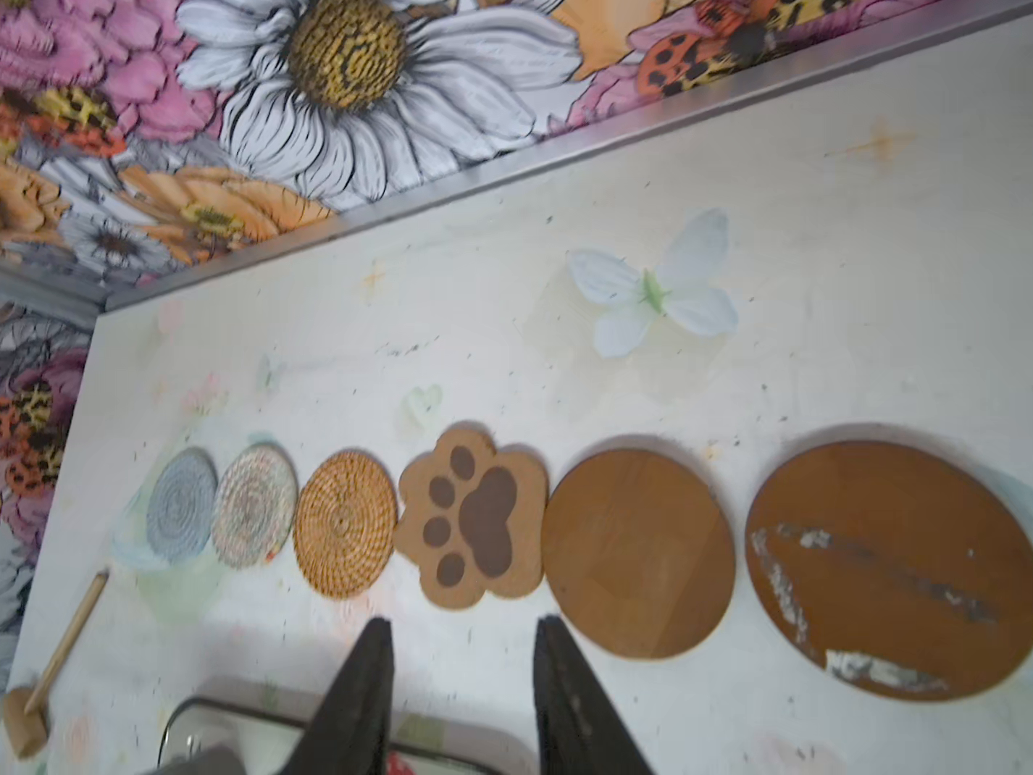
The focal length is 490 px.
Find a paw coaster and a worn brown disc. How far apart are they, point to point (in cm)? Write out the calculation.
Paw coaster: pixel (473, 492), depth ≈ 34.9 cm
Worn brown disc: pixel (893, 568), depth ≈ 22.9 cm
Offset across the image ≈ 19.5 cm
Depth offset = 34.9 - 22.9 = 12.0 cm
Total distance = √(offset across the image² + depth offset²) = √(19.5² + 12.0²) = 22.9 cm
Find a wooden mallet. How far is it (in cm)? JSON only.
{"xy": [24, 700], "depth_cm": 53.8}
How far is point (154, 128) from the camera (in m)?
0.429
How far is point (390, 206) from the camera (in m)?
0.492
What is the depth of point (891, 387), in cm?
25.6
